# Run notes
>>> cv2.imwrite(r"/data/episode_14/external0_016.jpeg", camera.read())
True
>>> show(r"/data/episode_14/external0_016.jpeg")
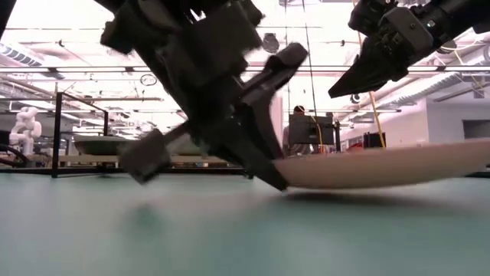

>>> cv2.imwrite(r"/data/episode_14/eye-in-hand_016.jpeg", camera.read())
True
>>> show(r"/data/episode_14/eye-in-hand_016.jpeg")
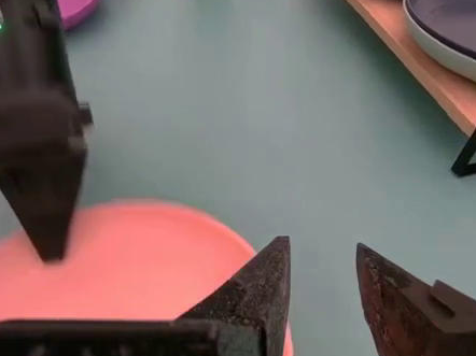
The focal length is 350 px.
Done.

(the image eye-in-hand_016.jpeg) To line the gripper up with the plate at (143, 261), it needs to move 99mm left.
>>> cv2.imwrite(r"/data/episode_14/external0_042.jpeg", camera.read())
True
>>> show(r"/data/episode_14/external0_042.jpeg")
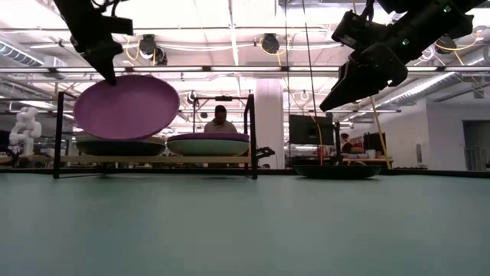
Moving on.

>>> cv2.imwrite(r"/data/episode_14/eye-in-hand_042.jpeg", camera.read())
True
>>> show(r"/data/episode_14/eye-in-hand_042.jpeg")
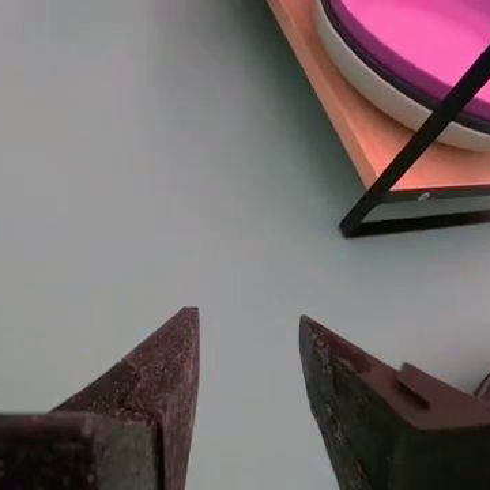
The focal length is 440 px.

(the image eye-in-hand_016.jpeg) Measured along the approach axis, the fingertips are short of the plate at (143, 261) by 91mm.
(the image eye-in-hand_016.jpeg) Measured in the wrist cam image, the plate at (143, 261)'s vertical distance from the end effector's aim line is 63mm down.
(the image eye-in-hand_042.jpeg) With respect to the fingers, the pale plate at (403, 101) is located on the right.
